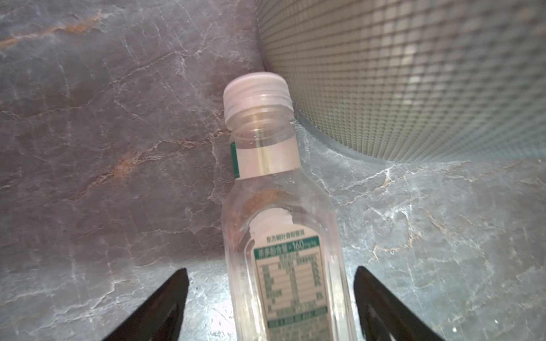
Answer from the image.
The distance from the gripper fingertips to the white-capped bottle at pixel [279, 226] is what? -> 30 mm
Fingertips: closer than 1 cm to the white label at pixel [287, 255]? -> no
